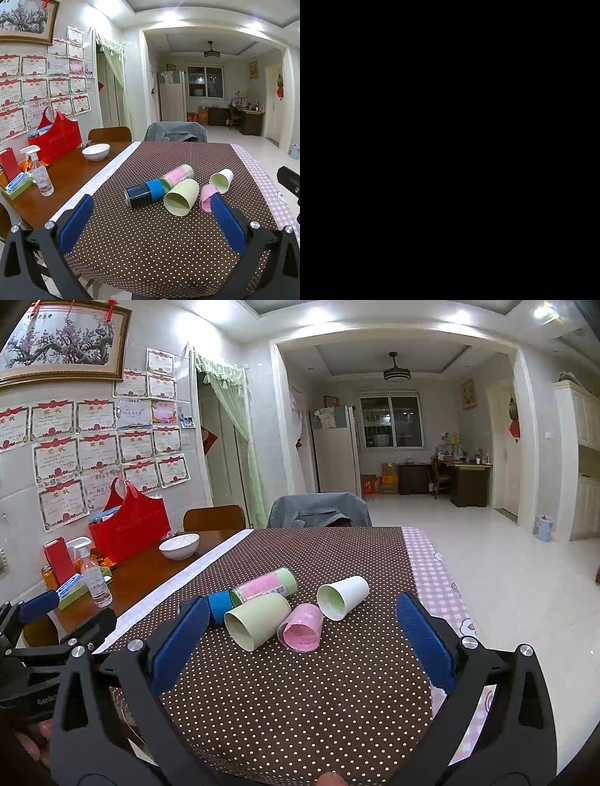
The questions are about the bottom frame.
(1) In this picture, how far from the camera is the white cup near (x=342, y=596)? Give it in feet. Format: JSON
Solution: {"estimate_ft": 1.3}
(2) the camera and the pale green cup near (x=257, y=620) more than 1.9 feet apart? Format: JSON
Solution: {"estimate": false}
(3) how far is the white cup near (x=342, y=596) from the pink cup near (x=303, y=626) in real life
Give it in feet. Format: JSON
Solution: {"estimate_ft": 0.3}
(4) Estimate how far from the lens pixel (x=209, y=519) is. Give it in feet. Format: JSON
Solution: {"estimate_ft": 4.1}
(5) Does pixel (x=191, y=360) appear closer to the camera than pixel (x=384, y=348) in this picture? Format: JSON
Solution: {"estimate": true}
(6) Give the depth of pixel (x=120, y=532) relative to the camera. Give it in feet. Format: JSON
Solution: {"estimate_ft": 2.7}
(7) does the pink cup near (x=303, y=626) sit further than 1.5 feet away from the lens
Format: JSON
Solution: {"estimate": false}
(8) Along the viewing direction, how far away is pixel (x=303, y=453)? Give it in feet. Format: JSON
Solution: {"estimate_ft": 10.1}
